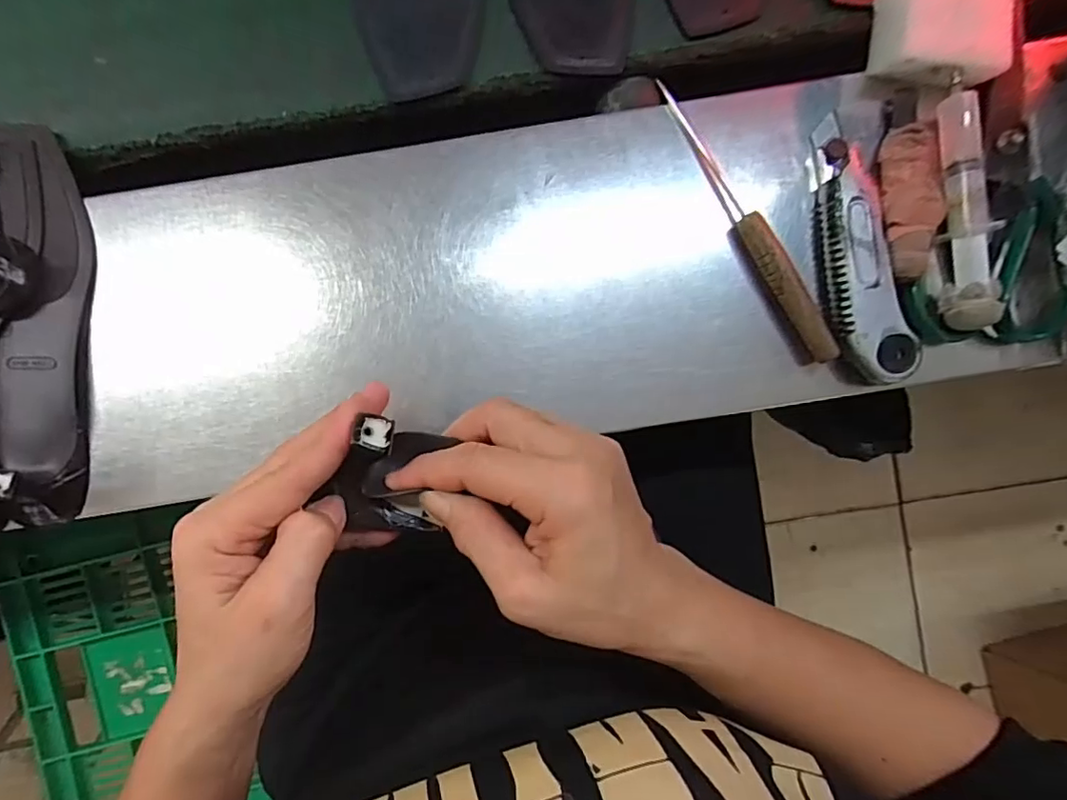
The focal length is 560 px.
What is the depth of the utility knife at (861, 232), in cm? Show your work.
Opposite edges: (822, 120), (895, 384)
Real size parallel to the image plane ~ 16.6 cm
Size in the image = sqrt((895 - 822)**2 + (384 - 120)**2) = 274 px
Depth = focal length * real size / size in the image = 560 * 16.6 / 274 = 33.9 cm
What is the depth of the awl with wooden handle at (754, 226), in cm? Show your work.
Opposite edges: (659, 79), (827, 363)
Real size parallel to the image plane ~ 20.2 cm
Size in the image = sqrt((827 - 659)**2 + (363 - 79)**2) = 330 px
Depth = focal length * real size / size in the image = 560 * 20.2 / 330 = 34.3 cm
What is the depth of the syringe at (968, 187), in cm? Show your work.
Opposite edges: (957, 72), (962, 331)
Real size parallel to the image plane ~ 15.5 cm
Size in the image = sqrt((962 - 957)**2 + (331 - 72)**2) = 259 px
Depth = focal length * real size / size in the image = 560 * 15.5 / 259 = 33.5 cm
